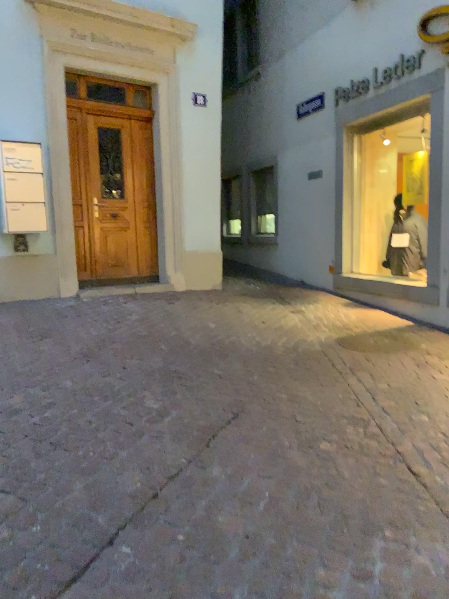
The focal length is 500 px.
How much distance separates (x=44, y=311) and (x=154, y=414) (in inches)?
98.2

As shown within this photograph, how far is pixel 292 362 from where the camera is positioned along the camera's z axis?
3879 mm

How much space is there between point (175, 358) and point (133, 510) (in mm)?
1858

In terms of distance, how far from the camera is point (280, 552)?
1.80 metres

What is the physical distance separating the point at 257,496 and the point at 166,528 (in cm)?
44

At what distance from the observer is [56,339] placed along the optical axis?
4.00 m

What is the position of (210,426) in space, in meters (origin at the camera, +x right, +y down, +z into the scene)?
(-0.07, 0.74, 2.75)

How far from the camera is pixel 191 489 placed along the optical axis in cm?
215

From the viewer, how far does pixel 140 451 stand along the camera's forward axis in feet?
7.97

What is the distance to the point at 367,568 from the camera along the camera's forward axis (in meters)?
1.74

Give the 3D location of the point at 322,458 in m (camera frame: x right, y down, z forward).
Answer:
(0.49, 0.83, 2.47)

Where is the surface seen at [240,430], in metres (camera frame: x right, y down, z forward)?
(0.09, 0.75, 2.72)

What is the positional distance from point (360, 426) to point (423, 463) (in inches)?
17.4

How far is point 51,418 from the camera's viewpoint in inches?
106

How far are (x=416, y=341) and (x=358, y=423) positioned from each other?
188 centimetres

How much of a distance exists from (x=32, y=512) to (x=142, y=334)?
2.42 meters

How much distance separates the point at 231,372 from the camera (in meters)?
3.60

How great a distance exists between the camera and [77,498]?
203cm
